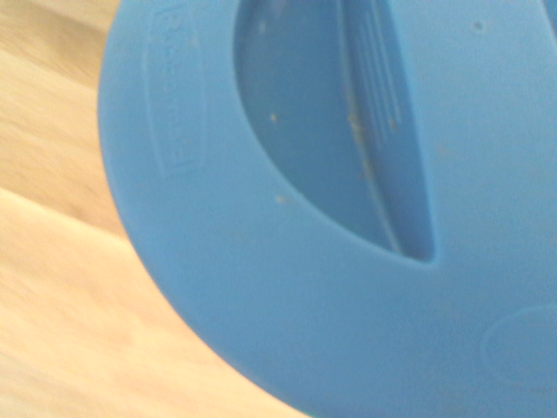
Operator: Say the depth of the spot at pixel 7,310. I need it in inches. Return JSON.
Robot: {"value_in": 14.9}
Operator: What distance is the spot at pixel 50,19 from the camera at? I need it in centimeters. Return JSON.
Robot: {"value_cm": 44.1}
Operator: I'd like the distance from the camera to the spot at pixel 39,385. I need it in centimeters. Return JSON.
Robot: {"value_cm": 37.0}
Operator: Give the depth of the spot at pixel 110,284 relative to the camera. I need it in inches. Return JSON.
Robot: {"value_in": 15.1}
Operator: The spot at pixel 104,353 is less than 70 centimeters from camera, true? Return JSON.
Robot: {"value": true}
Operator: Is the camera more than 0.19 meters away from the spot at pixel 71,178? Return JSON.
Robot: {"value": true}
